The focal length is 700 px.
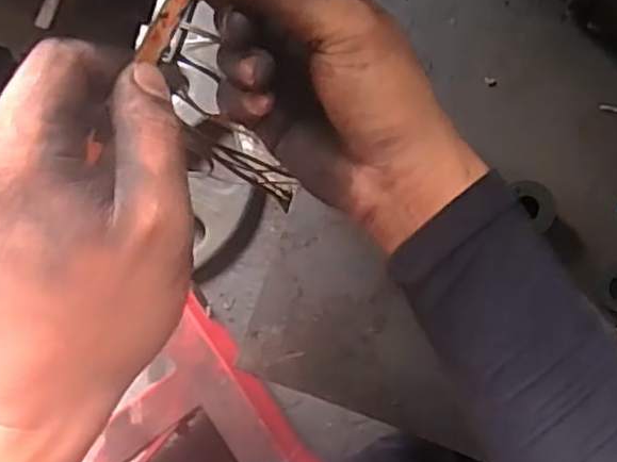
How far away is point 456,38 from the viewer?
0.611 metres

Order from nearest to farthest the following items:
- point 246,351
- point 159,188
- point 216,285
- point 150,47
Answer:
point 159,188 → point 150,47 → point 246,351 → point 216,285

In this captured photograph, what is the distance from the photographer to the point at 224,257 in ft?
4.800

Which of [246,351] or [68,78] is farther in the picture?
[246,351]

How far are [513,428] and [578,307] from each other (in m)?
0.065

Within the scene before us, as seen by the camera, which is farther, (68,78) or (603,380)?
(603,380)

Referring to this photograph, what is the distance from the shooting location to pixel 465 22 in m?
0.611

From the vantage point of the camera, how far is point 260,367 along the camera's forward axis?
2.108 ft

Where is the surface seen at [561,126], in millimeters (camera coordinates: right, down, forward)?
(224, -93, 592)

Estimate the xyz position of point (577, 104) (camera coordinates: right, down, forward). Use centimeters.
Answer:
(23.6, -11.1, 58.7)

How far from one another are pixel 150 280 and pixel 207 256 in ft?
3.992

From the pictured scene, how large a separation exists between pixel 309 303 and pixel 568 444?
355 mm

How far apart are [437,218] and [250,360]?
36.2cm

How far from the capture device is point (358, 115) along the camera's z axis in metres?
0.305

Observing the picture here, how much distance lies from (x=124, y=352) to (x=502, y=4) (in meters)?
0.486

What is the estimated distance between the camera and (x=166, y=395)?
4.351ft

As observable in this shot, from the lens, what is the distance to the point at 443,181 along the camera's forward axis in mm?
314

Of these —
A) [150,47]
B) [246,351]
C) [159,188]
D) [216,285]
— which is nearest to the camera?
[159,188]

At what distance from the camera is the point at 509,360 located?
313mm

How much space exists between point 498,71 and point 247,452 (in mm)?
875

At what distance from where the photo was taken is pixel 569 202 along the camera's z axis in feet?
1.928

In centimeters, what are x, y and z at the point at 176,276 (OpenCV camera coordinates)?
(-4.7, 1.6, 26.1)

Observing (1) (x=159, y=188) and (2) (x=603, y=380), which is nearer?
(1) (x=159, y=188)
